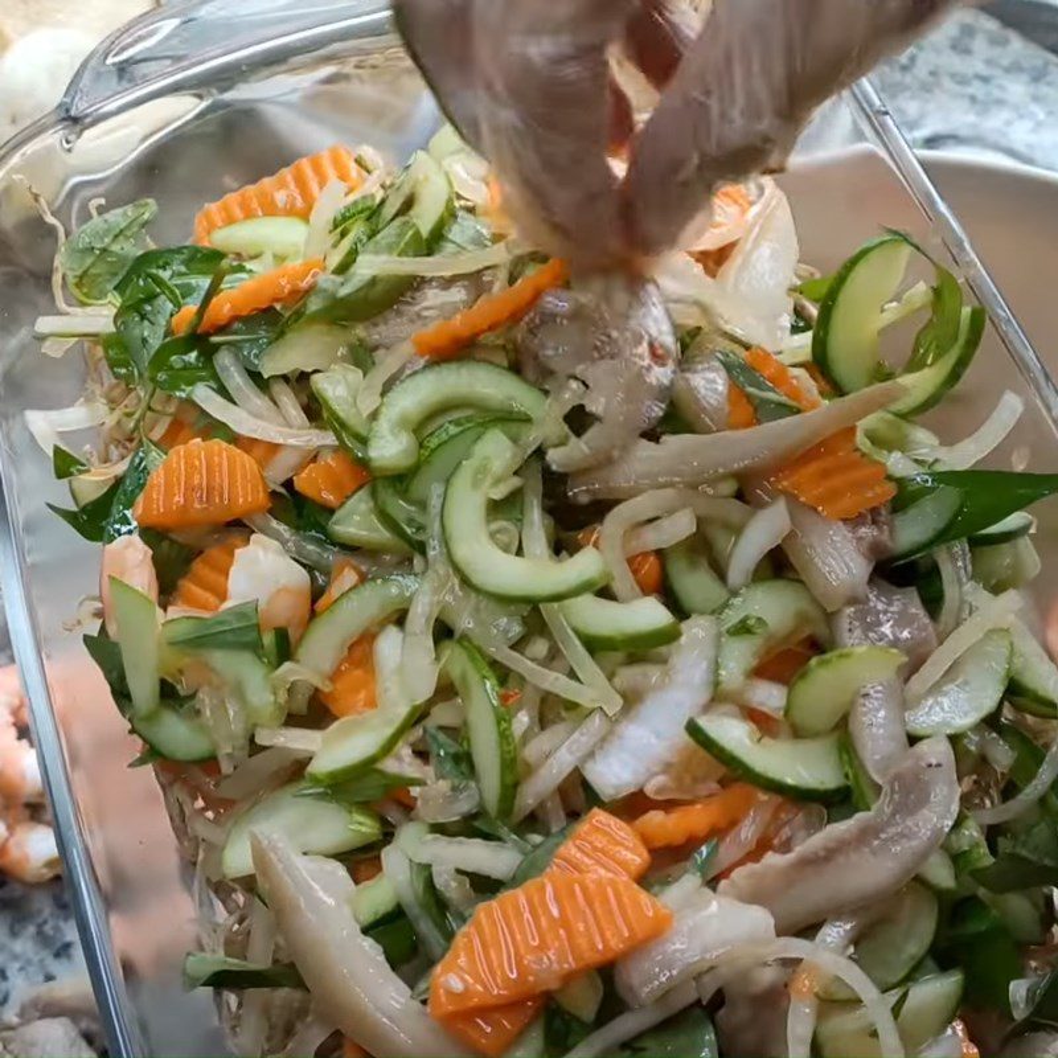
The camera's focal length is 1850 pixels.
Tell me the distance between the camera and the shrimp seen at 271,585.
39.8 centimetres
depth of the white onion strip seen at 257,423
42.2 centimetres
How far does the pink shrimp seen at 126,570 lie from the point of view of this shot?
40.4 centimetres
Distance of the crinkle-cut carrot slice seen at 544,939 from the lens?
35.4 centimetres
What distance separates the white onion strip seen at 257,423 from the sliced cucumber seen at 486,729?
9.4 centimetres
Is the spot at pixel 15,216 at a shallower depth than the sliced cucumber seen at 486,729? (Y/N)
N
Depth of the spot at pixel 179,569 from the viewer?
42.0 centimetres
